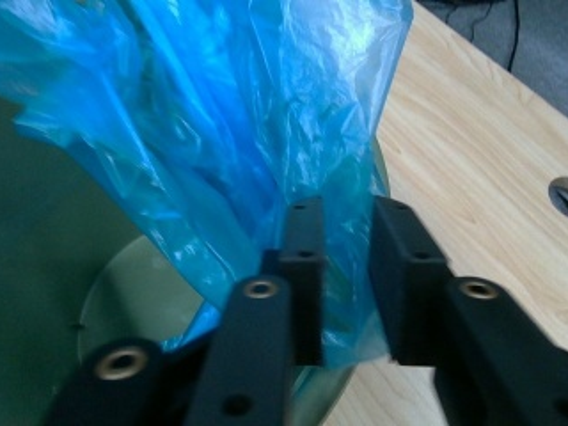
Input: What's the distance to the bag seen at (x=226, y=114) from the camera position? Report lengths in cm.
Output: 14 centimetres
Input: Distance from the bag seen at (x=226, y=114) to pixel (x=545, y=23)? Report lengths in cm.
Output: 179 centimetres
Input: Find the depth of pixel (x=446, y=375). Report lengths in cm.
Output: 7 centimetres
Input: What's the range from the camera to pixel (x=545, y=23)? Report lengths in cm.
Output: 142 centimetres
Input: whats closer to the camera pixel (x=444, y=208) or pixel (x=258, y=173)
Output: pixel (x=258, y=173)
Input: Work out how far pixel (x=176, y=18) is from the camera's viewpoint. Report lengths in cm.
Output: 14 centimetres
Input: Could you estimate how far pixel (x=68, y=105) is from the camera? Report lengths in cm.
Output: 13 centimetres
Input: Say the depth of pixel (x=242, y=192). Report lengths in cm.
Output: 14 centimetres
